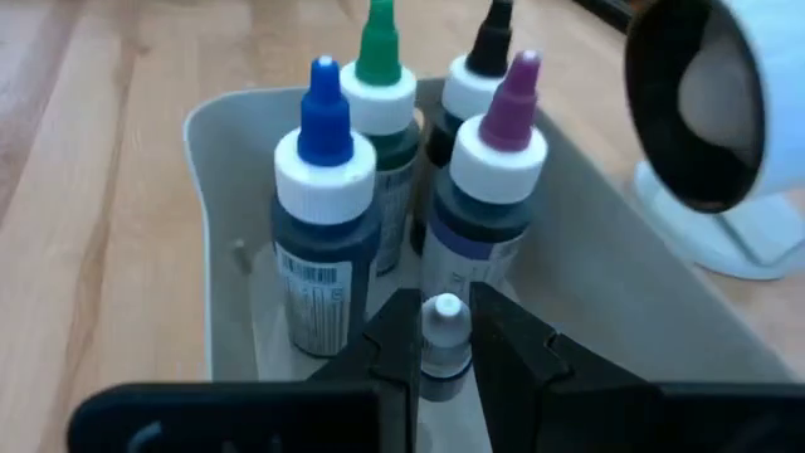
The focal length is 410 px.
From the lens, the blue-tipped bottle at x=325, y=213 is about 0.106 m away.
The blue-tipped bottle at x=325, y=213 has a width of 0.030 m.
